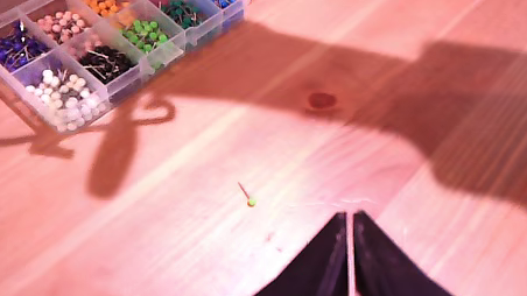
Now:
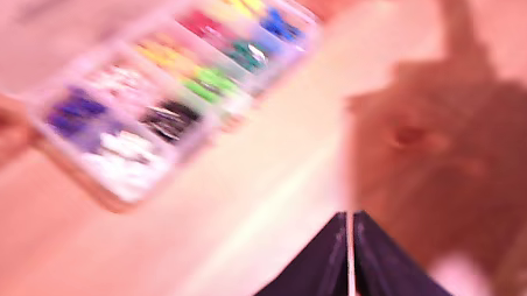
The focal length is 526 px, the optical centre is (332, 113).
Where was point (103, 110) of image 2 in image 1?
[45, 48]
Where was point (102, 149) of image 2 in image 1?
[41, 84]
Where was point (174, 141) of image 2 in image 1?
[109, 83]
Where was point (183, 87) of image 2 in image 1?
[121, 36]
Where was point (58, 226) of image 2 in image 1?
out of view
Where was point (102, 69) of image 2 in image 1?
[45, 11]
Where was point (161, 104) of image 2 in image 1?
[99, 49]
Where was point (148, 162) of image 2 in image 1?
[84, 99]
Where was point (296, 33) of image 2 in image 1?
[231, 0]
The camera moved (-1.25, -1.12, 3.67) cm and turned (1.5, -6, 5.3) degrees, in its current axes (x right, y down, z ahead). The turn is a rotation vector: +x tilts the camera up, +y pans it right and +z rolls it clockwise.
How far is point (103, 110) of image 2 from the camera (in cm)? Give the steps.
Same point in image 1: (45, 48)
Lens distortion: small
Without the rotation = (45, 48) rotated by (-1.5, 6, -5.3) degrees = (110, 88)
Disparity in y = 88 - 110 = -22 px
Pixels from centre = 88 - 113 = -25 px
Depth = (focal length * move down - pixels from centre * move ahead) / disparity = (526 * (-1.12) - (-25) * 3.67) / (-22) = (-589.12 - (-91.75)) / (-22) = -497.37 / (-22) = 22.6 cm
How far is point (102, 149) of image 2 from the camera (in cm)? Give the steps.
Same point in image 1: (41, 84)
Lens distortion: small
Without the rotation = (41, 84) rotated by (-1.5, 6, -5.3) degrees = (109, 122)
Disparity in y = 122 - 149 = -27 px
Pixels from centre = 122 - 113 = 9 px
Depth = (focal length * move down - pixels from centre * move ahead) / disparity = (526 * (-1.12) - 9 * 3.67) / (-27) = (-589.12 - 33.03) / (-27) = -622.15 / (-27) = 23.0 cm
